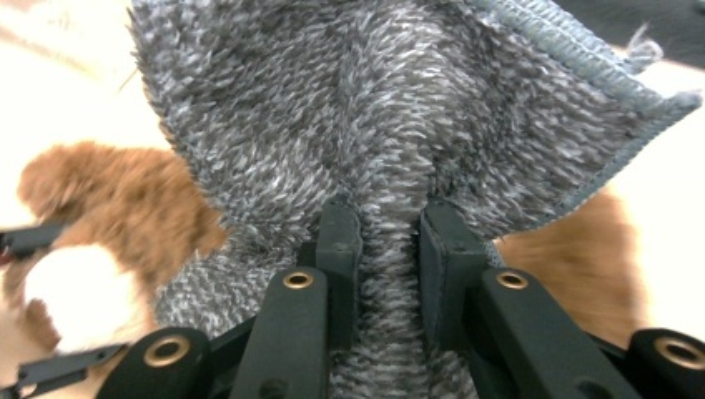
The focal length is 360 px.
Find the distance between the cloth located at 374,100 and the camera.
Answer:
The cloth located at 374,100 sits about 9.2 cm away.
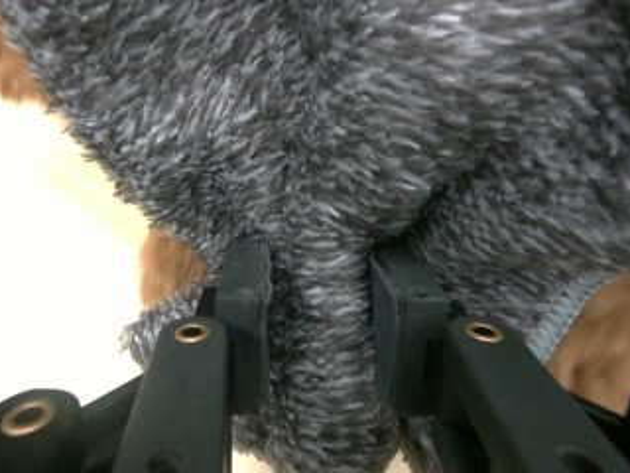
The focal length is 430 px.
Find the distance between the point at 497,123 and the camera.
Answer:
The point at 497,123 sits about 6.9 cm away.
